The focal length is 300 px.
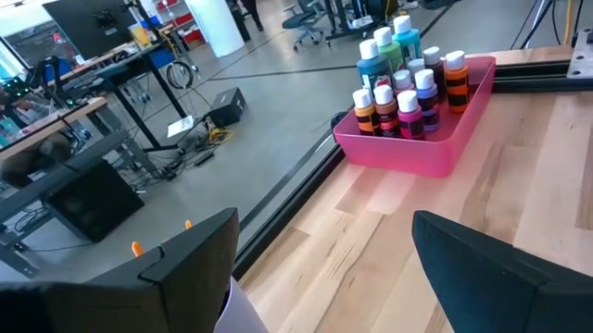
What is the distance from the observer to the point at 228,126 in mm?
3191

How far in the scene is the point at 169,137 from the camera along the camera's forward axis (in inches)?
124.95

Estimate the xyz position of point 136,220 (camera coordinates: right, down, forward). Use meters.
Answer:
(-1.275, 0.404, 2.339)

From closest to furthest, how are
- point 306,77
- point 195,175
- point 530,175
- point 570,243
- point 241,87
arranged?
point 570,243 → point 530,175 → point 195,175 → point 306,77 → point 241,87

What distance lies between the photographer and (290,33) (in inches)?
213.10

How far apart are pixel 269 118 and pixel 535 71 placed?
257.2 cm

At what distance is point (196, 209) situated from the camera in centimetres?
217.3

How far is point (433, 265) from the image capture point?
0.093m

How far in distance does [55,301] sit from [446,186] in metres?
0.431

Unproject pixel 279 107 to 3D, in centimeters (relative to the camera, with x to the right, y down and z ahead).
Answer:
(-20.5, -63.6, 310.8)

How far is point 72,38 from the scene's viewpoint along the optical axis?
2.261 metres

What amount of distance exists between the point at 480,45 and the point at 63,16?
3.337 meters

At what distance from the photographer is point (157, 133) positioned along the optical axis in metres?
3.513

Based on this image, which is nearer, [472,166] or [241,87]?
[472,166]

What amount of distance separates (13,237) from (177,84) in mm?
1839

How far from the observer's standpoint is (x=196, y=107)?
3777 mm

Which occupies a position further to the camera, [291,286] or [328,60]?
[328,60]

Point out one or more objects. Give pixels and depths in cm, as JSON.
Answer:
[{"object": "bottles", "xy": [407, 83], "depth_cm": 49.1}]
